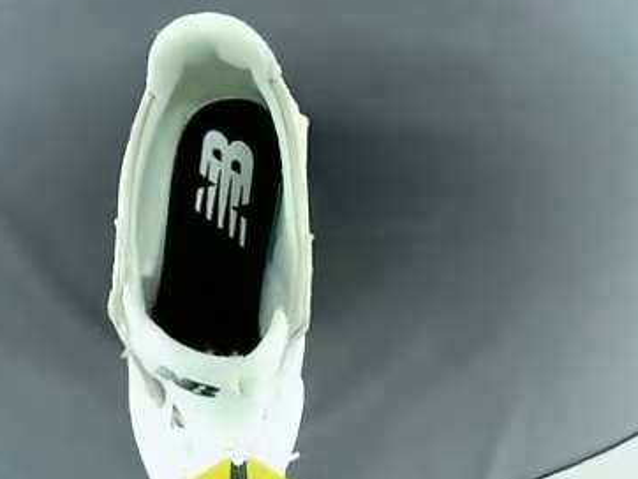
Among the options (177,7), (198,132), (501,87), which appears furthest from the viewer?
(501,87)

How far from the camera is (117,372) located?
0.706 ft

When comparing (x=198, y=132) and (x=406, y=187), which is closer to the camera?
(x=198, y=132)

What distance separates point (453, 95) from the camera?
0.828ft

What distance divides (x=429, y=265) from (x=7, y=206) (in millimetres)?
306

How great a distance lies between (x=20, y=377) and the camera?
20.2cm

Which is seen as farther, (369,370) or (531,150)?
(531,150)

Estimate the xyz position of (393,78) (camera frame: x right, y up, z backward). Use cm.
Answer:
(5.7, 11.6, -24.6)

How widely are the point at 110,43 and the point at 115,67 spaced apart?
0.03m

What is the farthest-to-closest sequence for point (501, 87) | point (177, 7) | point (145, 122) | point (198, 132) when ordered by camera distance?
point (501, 87), point (177, 7), point (198, 132), point (145, 122)

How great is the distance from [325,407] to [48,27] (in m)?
0.37

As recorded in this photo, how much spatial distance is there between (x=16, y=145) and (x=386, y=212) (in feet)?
0.89

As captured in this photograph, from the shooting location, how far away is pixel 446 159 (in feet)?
0.82

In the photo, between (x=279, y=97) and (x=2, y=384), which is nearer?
(x=279, y=97)

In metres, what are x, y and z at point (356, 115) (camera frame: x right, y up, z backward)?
(0.028, 0.084, -0.241)

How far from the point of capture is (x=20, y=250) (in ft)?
0.68

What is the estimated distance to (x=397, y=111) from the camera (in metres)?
0.24

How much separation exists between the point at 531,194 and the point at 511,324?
101 mm

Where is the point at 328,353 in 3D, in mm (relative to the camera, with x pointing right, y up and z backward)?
(8, -74, -236)

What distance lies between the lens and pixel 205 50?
13.0 cm

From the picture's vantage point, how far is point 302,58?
23.7cm

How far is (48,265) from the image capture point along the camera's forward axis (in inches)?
8.24

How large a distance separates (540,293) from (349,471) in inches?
8.06
